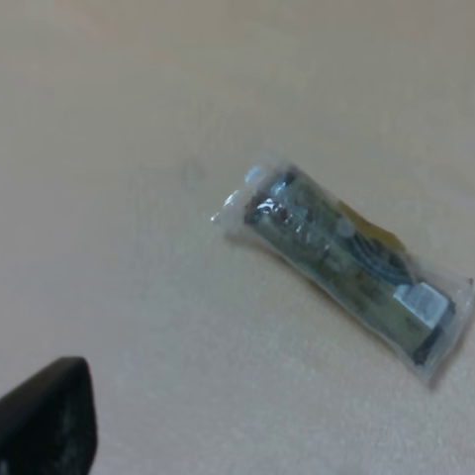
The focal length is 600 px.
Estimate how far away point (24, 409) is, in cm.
8.4
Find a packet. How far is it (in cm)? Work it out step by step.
Location: (347, 263)
Edges: (243, 181), (460, 339)
Apparent size = √((460 - 243)² + (339 - 181)²) = 268 px
Physical size ≈ 13.6 cm
Distance = focal length × physical size / apparent size = 600 × 13.6 / 268 = 30.4 cm
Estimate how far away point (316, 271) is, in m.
0.281
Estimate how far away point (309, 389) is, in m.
0.304
